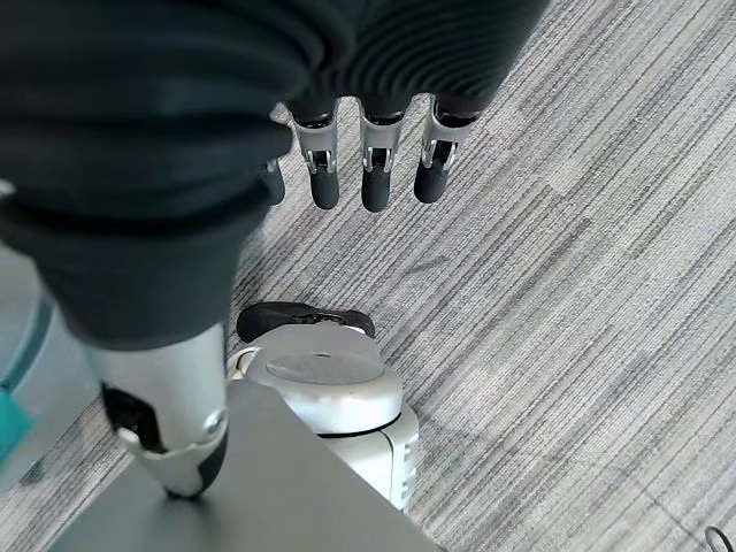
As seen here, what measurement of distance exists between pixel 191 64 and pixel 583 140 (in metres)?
0.613

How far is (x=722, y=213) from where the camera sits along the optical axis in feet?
1.719

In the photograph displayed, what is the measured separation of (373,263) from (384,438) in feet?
1.069

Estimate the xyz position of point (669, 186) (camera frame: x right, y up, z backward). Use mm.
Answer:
(457, 152, -517)

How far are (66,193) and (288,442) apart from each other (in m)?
0.108

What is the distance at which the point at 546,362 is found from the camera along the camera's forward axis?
0.533 metres

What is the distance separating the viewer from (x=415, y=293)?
1.705ft

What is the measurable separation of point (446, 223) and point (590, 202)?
208 millimetres

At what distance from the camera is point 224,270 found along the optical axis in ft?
0.197

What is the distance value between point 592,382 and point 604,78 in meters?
0.433

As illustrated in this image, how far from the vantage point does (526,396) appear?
0.535m

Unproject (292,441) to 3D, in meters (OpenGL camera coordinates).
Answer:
(-0.021, -0.053, -0.131)

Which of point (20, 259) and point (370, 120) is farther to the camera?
point (20, 259)

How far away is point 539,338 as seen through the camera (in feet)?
1.746

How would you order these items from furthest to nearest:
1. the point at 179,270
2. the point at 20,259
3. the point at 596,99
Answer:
the point at 596,99 → the point at 20,259 → the point at 179,270

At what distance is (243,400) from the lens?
0.166 m

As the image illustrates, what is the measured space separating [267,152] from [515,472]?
2.024ft

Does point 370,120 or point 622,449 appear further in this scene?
point 622,449

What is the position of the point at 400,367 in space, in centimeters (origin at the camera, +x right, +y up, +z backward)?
(7.4, -10.8, -52.6)

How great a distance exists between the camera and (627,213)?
521mm

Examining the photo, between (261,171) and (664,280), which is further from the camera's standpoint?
(664,280)

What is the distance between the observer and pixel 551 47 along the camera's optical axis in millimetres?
504

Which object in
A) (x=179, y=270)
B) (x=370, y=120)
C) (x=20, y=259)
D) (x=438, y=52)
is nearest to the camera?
(x=179, y=270)
